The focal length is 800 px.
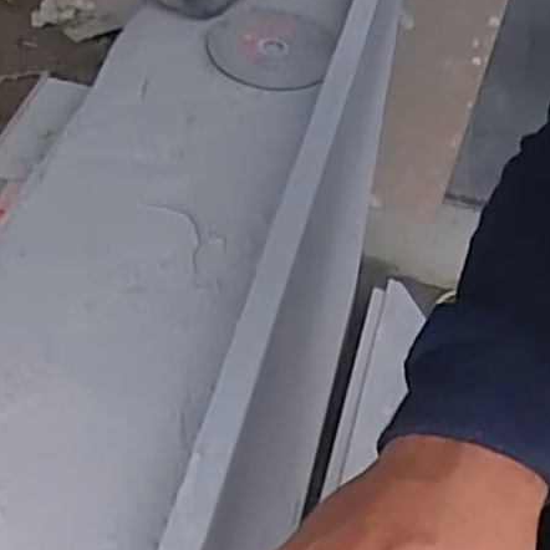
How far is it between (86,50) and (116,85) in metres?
0.28

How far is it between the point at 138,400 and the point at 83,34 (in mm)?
555

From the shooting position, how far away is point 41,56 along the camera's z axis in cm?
84.8

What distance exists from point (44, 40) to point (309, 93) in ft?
1.29

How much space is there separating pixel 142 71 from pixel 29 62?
298 millimetres

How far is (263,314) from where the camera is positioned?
43.0cm

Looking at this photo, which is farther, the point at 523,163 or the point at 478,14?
the point at 478,14

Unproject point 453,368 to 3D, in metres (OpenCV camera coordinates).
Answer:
(0.066, 0.035, 0.298)

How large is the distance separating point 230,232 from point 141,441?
15.1 centimetres

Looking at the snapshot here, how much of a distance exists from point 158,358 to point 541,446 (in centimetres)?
24.0

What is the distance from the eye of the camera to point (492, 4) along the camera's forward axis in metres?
1.20

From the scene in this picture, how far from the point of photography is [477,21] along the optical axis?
1257 mm

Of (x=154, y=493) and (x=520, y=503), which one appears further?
(x=154, y=493)

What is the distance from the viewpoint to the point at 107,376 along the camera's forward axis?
449 millimetres

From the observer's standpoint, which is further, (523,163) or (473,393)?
(523,163)

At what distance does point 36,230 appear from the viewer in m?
0.51

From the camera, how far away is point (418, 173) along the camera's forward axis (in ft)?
4.89

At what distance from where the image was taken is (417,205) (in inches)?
61.98

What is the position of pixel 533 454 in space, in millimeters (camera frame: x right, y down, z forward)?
(87, 60, 272)

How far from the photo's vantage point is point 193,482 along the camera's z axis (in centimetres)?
37.6

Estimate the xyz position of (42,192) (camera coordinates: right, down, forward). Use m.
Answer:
(-0.153, -0.055, 0.535)

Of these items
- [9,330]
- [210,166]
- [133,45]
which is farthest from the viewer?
[133,45]

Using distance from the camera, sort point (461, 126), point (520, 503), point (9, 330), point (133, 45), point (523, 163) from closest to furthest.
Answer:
point (520, 503), point (523, 163), point (9, 330), point (133, 45), point (461, 126)
